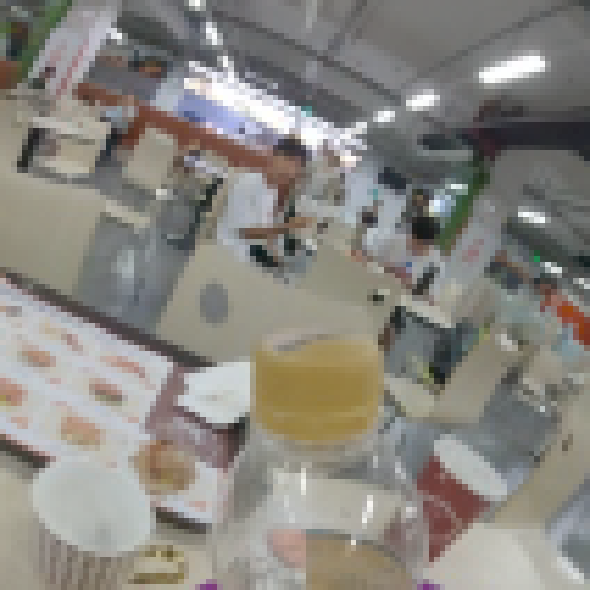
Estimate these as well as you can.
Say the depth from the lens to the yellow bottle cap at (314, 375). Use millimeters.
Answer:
I'd estimate 86 mm.
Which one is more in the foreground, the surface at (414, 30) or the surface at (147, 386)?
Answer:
The surface at (147, 386), I think.
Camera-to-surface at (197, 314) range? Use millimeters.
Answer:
About 767 mm.
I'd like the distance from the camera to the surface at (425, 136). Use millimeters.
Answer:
About 7391 mm from the camera.
